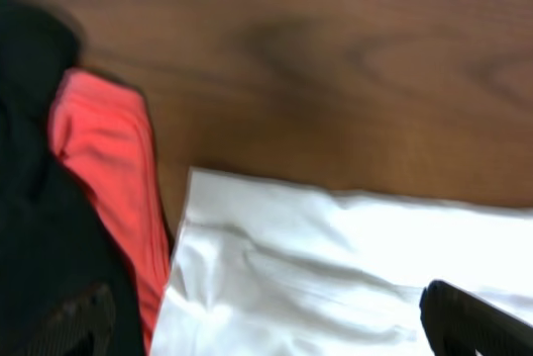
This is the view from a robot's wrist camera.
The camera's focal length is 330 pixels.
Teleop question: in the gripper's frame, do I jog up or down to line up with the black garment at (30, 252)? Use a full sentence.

In the gripper's own frame, pointing straight at the black garment at (30, 252) requires the gripper to move down.

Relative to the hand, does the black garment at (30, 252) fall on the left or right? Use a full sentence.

To reach the black garment at (30, 252), the hand has to go left.

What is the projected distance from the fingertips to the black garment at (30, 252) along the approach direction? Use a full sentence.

Along the tool axis, the black garment at (30, 252) sits beyond the tool tip by 10.2 centimeters.

